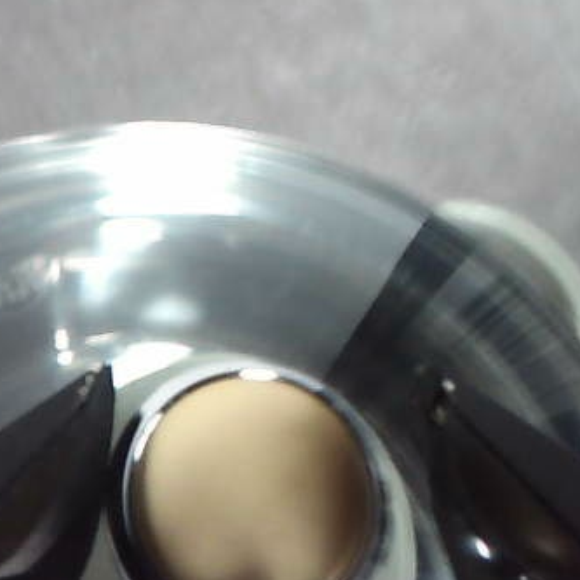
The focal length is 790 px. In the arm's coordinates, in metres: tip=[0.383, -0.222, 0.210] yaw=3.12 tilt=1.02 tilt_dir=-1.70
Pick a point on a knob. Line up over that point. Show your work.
Knob: pixel (249, 499)
Going straight down, the gripper lands at: (263, 394)
Gap right in the picture ≈ -0.003 m
Gap up in the picture ≈ -0.017 m
Picture right, in the arm's axes = (cos(yaw), sin(yaw)) = (cos(3.12), sin(3.12)) = (-1.000, 0.022)
Picture up, in the arm's axes = (-sin(yaw), cos(yaw)) = (-0.022, -1.000)
Move = gap right * picture right + gap up * picture up = -0.003 * (-1.000, 0.022) + (-0.017) * (-0.022, -1.000) = (0.003, 0.017) m
Target = tip + move = (0.383, -0.222) + (0.003, 0.017) = (0.386, -0.205) m
Distance to move = sqrt(0.003^2 + 0.017^2) = 0.017 m
Lined up before the move (within 0.02 m)? 0.017 < 0.02, so yes
